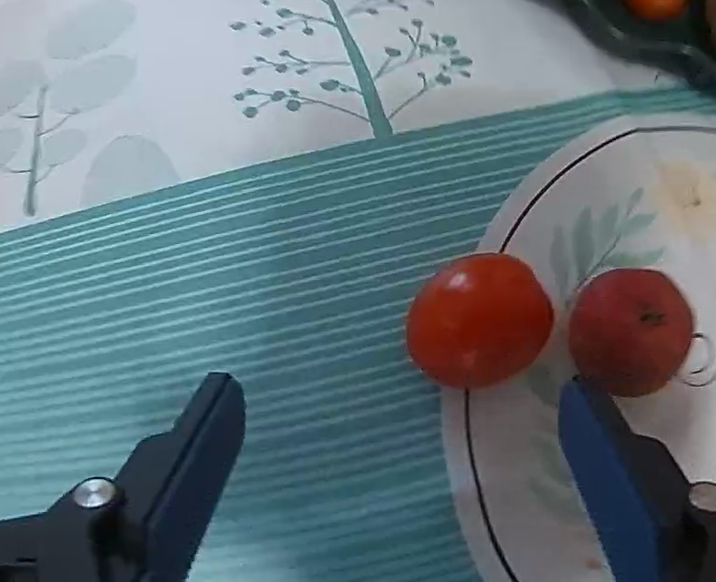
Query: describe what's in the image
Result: Two dark gripper fingers are over a teal-striped cloth with tree prints, next to a white floral plate with two round red items at its left side, and part of a dark green dish shows in the top right corner.
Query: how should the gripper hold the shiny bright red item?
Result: Gently, with a light squeeze
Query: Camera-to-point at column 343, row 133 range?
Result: Around 17.7 centimetres.
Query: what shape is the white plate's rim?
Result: The visible part of the rim is curved, like a round plate.
